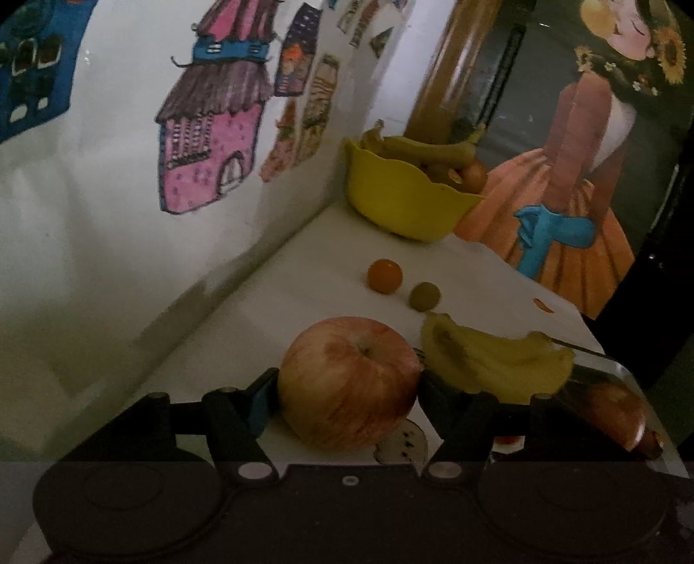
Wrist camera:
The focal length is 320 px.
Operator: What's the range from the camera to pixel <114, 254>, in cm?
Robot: 9.2
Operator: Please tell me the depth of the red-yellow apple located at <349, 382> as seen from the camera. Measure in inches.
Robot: 4.6
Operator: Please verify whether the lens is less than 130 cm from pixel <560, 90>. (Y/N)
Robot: Y
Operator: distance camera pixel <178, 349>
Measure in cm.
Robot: 16.2
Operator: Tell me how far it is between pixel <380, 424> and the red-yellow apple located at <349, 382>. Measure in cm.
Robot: 2.3
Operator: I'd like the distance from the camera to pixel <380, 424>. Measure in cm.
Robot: 12.1
